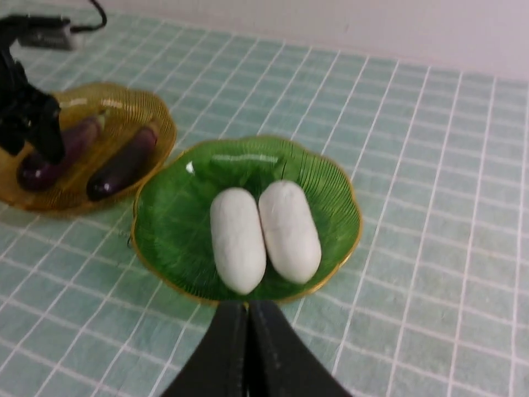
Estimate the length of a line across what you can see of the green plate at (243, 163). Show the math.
Actual span ≈ 24.4 cm
Edge pixels: (133, 222), (360, 215)
Span in pixels = √((360 - 133)² + (222 - 215)²) = 227 px
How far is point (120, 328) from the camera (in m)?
0.49
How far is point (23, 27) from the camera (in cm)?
53.8
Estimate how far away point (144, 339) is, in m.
0.48
